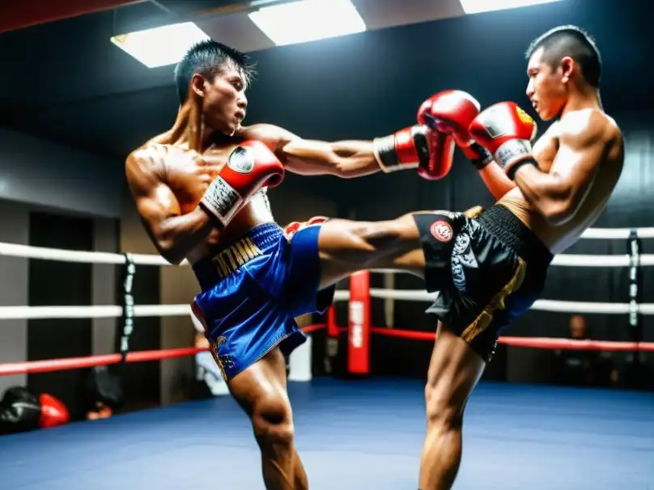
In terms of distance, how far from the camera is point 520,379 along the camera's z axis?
5.65m

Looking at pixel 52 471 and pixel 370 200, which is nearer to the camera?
pixel 52 471

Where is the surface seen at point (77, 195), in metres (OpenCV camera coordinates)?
(-2.21, -0.44, 6.05)

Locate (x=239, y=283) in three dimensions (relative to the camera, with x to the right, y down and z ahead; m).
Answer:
(-0.20, 0.09, 1.53)

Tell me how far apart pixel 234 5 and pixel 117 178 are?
3362mm

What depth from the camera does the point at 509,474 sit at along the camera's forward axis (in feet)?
7.78

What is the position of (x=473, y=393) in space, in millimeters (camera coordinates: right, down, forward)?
(974, 984, 4494)

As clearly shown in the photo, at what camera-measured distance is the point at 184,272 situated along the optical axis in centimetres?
744

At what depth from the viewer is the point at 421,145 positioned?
1.81 meters

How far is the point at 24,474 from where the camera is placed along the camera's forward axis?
2462 mm

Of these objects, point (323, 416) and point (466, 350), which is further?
point (323, 416)

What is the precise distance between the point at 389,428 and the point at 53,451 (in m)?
1.51

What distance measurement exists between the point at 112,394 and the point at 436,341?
4.22 m

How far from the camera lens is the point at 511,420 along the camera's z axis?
343 centimetres

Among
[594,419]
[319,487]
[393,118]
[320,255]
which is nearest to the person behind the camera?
[320,255]

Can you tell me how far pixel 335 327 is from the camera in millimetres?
5260

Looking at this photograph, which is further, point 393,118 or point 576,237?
point 393,118

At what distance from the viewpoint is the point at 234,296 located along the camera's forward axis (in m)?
1.53

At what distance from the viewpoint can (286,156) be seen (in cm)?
190

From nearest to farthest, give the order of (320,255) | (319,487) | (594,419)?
(320,255) → (319,487) → (594,419)

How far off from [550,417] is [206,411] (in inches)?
73.8

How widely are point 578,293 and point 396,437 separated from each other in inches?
115

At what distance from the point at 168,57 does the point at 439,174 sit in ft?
9.83
